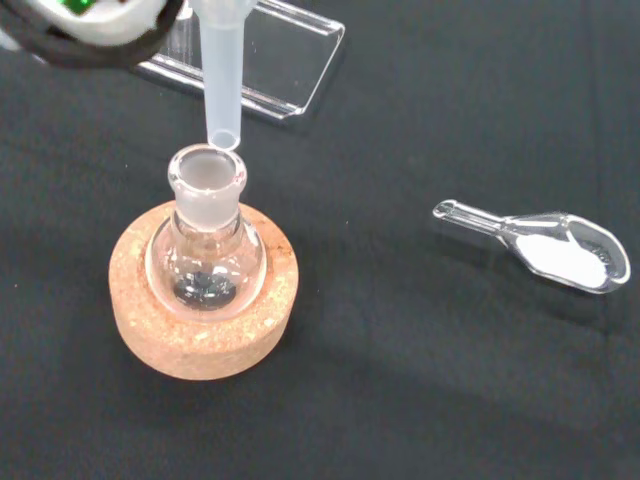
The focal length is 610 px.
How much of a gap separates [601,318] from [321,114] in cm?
19.5

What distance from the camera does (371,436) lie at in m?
0.264

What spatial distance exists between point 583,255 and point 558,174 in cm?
7.2

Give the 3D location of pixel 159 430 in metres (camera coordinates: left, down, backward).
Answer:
(0.066, 0.077, -0.248)

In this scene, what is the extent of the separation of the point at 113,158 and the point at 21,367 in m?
0.119

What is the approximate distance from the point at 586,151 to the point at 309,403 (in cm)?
25.8

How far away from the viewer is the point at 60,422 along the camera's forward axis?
0.242 metres

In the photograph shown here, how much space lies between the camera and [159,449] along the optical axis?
0.800ft

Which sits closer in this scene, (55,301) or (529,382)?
(55,301)

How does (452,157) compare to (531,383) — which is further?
(452,157)

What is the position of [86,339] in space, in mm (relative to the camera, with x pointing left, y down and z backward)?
(101, 42, -264)

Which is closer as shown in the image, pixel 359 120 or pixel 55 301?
pixel 55 301

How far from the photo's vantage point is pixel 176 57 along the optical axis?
0.374 metres

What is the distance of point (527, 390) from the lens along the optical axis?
292 millimetres

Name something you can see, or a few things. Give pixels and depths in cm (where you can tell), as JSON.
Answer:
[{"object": "flask", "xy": [207, 241], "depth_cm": 23.1}, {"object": "spout", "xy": [221, 70]}]

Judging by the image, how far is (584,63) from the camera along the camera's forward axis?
1.510ft

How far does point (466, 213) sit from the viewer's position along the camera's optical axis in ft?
1.077

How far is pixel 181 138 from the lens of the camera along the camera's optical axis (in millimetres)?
339
